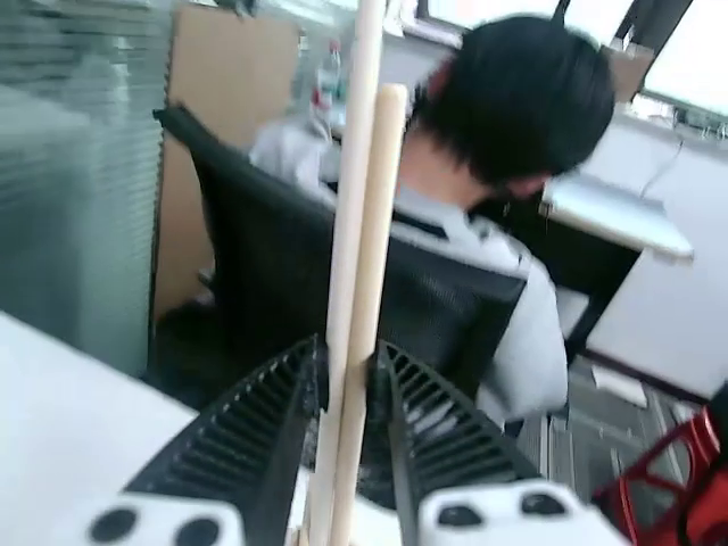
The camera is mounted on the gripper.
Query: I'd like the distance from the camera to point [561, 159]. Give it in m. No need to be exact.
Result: Somewhere near 0.53 m.
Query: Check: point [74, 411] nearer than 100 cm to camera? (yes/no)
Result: Yes.
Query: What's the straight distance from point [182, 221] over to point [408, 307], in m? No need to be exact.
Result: Around 0.63 m, point to point.
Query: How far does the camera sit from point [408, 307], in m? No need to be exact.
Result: 0.51 m, roughly.
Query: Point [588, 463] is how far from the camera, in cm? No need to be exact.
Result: Depth: 171 cm.
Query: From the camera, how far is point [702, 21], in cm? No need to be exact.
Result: I'd estimate 176 cm.
